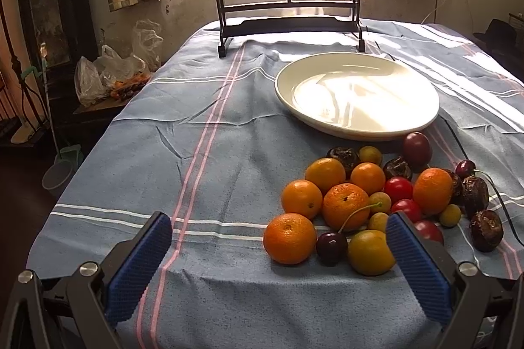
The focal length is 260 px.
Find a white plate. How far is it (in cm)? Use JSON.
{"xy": [350, 95], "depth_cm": 40.2}
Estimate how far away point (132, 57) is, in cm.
110.6
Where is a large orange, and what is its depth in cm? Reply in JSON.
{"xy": [289, 239], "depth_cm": 19.2}
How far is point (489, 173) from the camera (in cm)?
25.4
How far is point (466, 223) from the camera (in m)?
0.21
